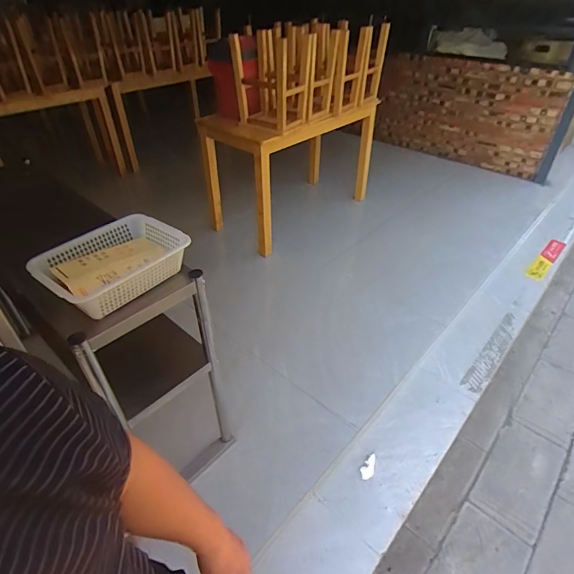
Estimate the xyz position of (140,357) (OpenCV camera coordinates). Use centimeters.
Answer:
(-52.4, 25.0, 136.3)

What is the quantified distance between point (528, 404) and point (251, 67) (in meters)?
2.521

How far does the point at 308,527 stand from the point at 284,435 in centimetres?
42.8

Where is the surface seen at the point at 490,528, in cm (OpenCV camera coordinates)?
(80.8, 95.7, 151.3)

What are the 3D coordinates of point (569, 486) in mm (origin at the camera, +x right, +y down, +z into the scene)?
(1248, 880, 1687)

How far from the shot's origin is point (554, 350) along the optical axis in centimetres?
236.5

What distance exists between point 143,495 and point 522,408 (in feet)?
6.996

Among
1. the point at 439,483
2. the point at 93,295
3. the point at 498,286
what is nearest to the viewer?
the point at 93,295

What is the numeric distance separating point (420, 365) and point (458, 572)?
0.842 m

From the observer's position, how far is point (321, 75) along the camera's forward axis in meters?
2.428

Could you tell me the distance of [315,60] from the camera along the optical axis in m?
2.353

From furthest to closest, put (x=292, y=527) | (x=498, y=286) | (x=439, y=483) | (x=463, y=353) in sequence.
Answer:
(x=498, y=286), (x=463, y=353), (x=439, y=483), (x=292, y=527)

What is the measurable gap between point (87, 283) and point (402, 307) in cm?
187.1

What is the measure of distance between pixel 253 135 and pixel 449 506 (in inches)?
84.13

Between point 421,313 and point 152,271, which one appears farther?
point 421,313

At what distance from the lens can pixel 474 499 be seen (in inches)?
63.04

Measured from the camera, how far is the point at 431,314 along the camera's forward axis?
2.245 m

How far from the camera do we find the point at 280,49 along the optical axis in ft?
7.192

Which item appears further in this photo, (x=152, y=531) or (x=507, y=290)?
(x=507, y=290)

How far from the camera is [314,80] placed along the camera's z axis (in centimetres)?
236.3

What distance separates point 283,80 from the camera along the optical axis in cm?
225.6

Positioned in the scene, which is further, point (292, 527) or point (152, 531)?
point (292, 527)

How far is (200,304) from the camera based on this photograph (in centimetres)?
104.6
